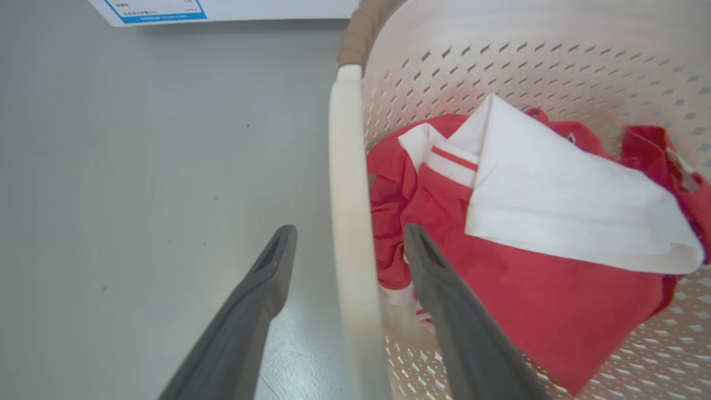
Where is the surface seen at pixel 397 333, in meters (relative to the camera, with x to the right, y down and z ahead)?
(0.035, 0.109, 0.207)

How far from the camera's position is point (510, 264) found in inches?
5.64

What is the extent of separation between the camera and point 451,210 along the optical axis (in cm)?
16.1

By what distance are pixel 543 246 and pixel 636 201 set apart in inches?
2.35

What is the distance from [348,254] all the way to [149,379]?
24.9cm

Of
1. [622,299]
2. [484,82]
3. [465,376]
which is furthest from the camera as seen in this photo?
[484,82]

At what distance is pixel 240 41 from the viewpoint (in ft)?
0.811

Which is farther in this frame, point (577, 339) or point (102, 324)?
point (102, 324)

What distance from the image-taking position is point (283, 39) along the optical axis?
250 mm

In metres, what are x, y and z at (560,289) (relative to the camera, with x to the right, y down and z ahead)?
(0.110, 0.052, 0.140)

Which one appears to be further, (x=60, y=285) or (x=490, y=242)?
(x=60, y=285)

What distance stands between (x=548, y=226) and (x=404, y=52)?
0.391 feet

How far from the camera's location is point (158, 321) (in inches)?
8.40

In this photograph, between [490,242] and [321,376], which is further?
[321,376]

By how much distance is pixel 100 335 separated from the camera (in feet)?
0.685

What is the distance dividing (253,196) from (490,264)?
7.20 inches

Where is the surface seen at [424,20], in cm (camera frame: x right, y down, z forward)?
(3.5, -8.2, 13.0)

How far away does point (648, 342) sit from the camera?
0.182m

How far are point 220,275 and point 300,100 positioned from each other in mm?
164

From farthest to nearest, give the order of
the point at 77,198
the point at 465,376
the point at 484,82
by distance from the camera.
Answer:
the point at 77,198
the point at 484,82
the point at 465,376

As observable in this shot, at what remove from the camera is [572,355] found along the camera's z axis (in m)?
0.139

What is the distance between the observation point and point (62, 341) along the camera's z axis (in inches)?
8.08

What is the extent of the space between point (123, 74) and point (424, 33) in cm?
26.4
